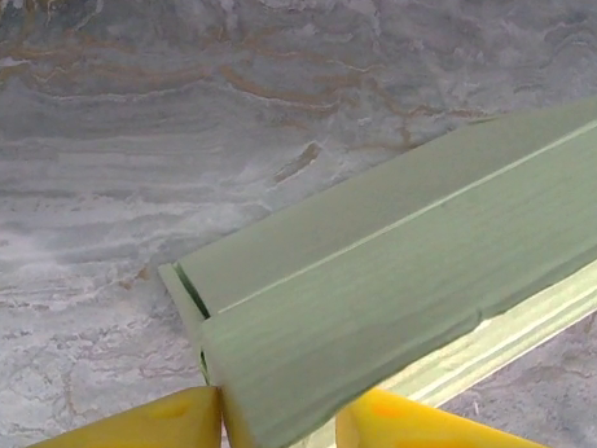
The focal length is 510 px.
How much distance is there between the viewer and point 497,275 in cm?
9.9

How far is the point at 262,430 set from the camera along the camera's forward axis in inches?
3.07

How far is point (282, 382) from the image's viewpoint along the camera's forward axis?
0.276ft

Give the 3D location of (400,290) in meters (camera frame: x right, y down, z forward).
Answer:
(0.019, 0.013, 0.098)

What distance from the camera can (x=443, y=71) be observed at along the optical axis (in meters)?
0.235

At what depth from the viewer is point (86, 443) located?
0.068 m

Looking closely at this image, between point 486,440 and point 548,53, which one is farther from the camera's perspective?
point 548,53

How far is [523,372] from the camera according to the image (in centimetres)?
26.0

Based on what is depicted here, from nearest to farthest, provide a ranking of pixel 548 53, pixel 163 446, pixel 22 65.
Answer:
pixel 163 446
pixel 22 65
pixel 548 53

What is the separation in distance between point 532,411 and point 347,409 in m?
0.224

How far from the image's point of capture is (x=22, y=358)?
182mm

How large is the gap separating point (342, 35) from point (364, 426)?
0.596 ft

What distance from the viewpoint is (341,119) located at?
0.721 ft

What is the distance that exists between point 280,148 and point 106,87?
0.236 feet

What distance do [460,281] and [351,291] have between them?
0.068 ft

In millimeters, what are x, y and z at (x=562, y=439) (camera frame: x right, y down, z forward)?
(137, 112, 271)

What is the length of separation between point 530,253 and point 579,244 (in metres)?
0.010

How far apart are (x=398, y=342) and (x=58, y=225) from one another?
14.4 cm

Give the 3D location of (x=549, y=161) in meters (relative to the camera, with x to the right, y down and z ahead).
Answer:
(0.060, -0.015, 0.123)

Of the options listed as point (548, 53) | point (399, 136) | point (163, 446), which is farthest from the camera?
point (548, 53)

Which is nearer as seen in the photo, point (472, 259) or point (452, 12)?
point (472, 259)

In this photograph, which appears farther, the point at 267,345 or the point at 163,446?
the point at 267,345

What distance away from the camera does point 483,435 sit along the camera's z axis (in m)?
0.071
